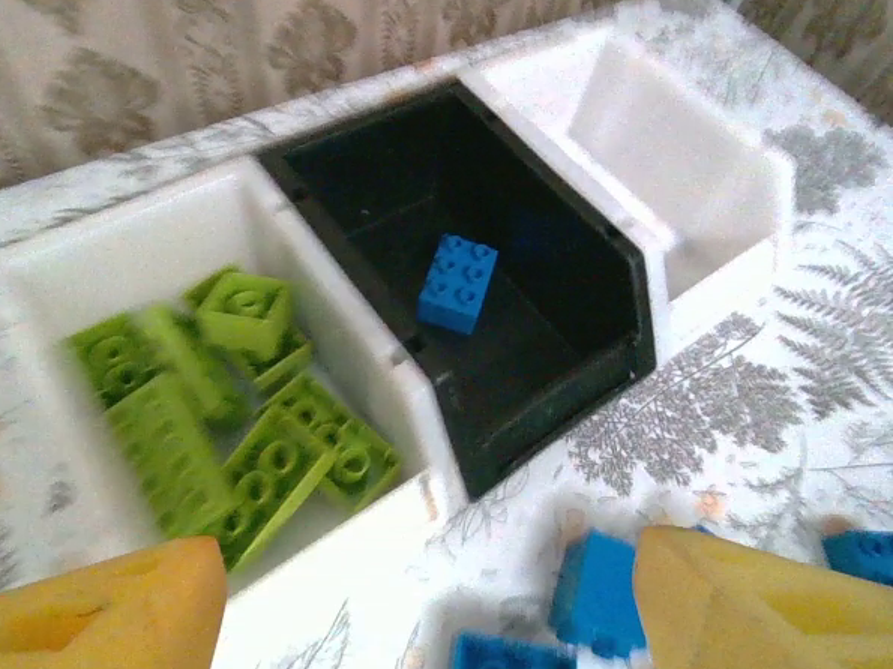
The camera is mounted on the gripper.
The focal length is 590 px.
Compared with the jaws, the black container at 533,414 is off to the right.
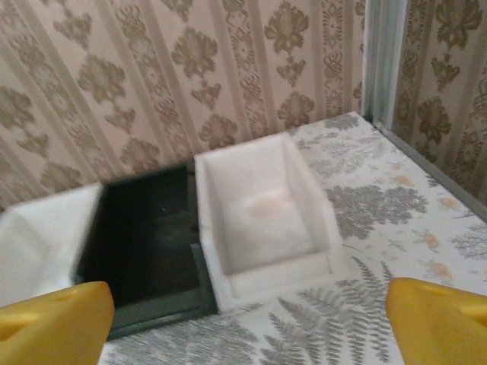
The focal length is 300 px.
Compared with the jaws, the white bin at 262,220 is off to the right.
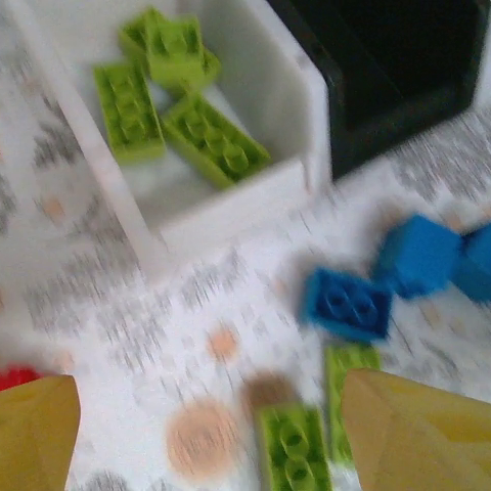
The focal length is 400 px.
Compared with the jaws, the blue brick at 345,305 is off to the right.
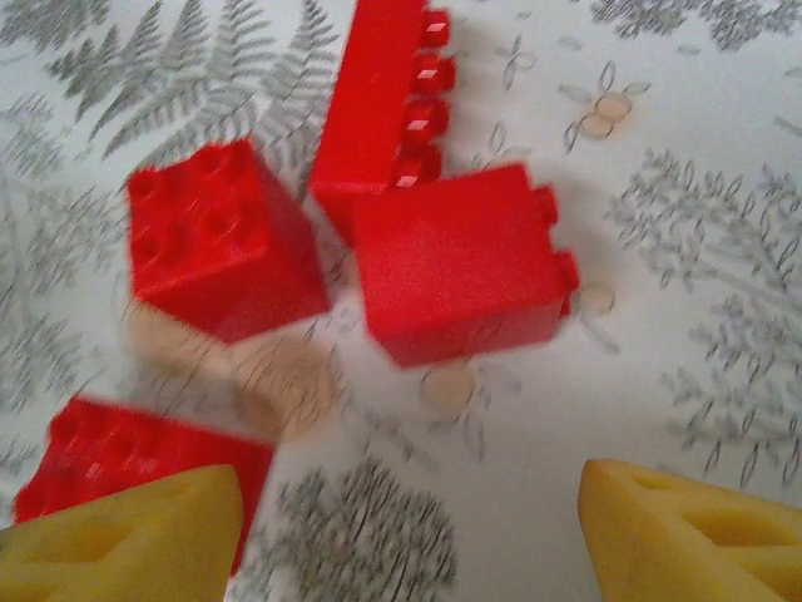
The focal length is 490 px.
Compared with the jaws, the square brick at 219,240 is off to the left.
